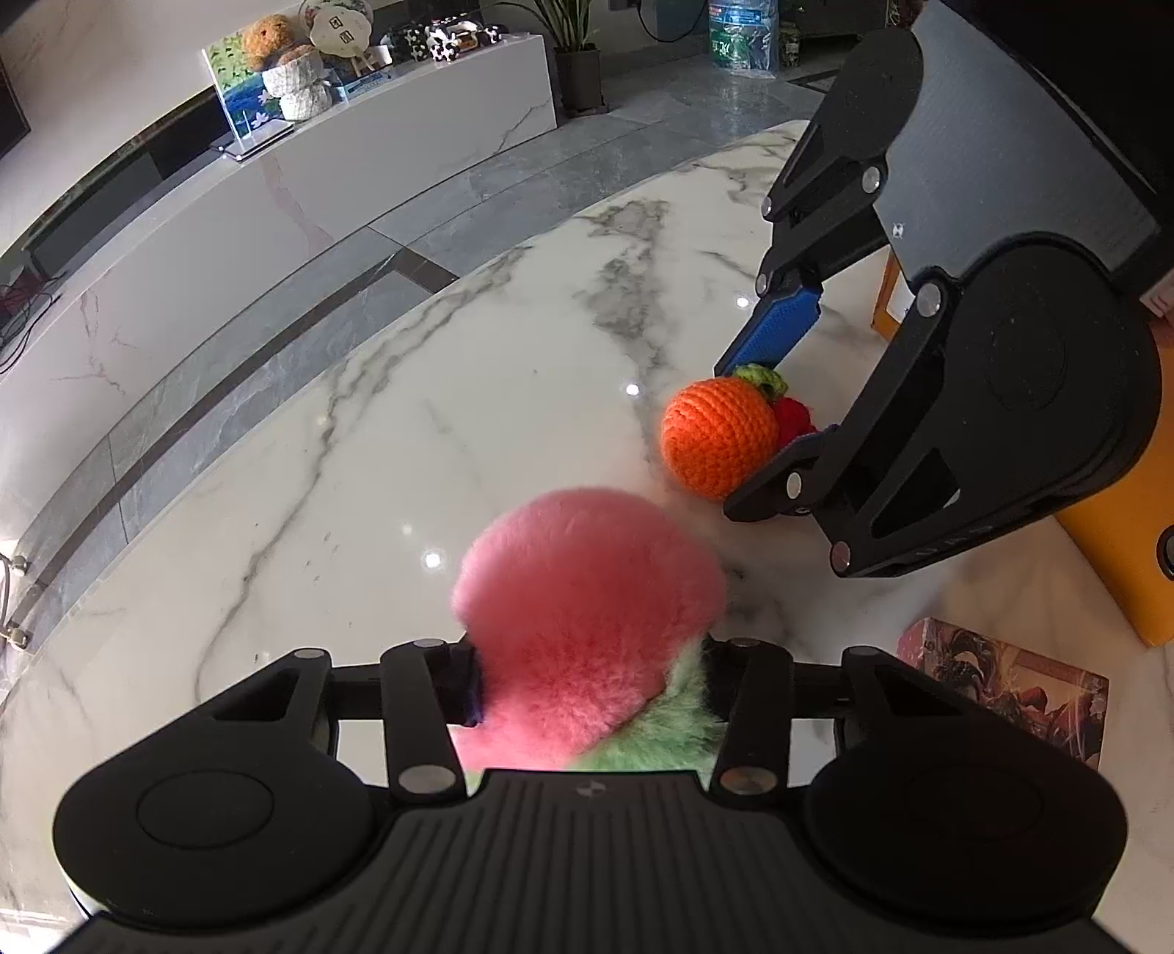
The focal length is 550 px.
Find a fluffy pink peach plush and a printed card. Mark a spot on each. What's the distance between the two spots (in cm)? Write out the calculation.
Fluffy pink peach plush: at (588, 624), depth ≈ 10.3 cm
Printed card: at (1013, 690), depth ≈ 12.1 cm
Offset in the image plane ≈ 13.4 cm
Depth offset = 12.1 - 10.3 = 1.8 cm
Straight-line distance = sqrt(offset in the image plane^2 + depth offset^2) = sqrt(13.4^2 + 1.8^2) = 13.5 cm
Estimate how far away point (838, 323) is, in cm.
23.8
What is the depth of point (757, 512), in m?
0.163
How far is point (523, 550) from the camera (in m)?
0.115
